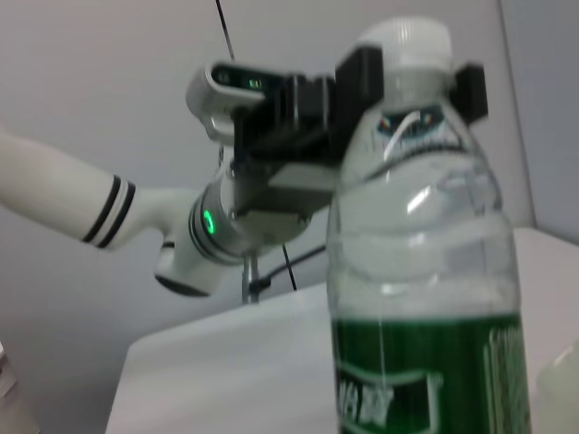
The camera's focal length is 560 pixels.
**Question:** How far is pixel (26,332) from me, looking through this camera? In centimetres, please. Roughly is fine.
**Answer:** 77 centimetres

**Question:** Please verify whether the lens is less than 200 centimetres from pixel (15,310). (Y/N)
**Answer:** Y

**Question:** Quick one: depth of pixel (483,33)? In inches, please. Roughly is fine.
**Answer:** 30 inches

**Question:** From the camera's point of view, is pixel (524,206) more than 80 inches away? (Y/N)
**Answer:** N

